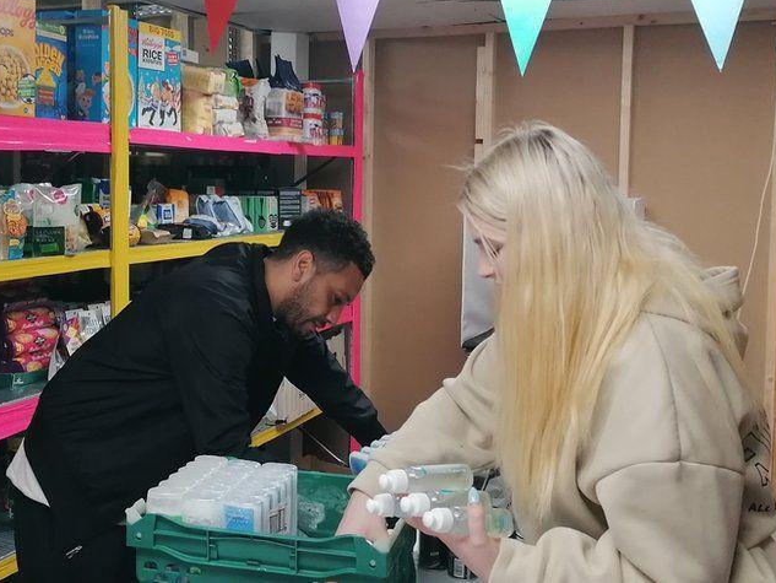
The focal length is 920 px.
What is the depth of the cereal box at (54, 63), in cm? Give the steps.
Edge pixels: (52, 21), (51, 118)
Physical size ≈ 29.2 cm
Size in the image = sqrt((52 - 51)^2 + (118 - 21)^2) = 97 px
Distance = focal length * physical size / size in the image = 920 * 29.2 / 97 = 276.9 cm
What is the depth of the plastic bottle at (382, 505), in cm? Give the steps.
Edge pixels: (366, 506), (399, 506)
Physical size ≈ 4.3 cm
Size in the image = 399 - 366 = 33 px
Distance = focal length * physical size / size in the image = 920 * 4.3 / 33 = 119.9 cm
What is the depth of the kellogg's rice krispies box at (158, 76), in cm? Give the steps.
Edge pixels: (159, 25), (156, 129)
Physical size ≈ 35.5 cm
Size in the image = sqrt((159 - 156)^2 + (129 - 25)^2) = 104 px
Distance = focal length * physical size / size in the image = 920 * 35.5 / 104 = 314.0 cm
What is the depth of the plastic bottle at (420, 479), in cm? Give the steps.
Edge pixels: (379, 482), (473, 476)
Physical size ≈ 13.4 cm
Size in the image = sqrt((473 - 379)^2 + (482 - 476)^2) = 94 px
Distance = focal length * physical size / size in the image = 920 * 13.4 / 94 = 131.1 cm
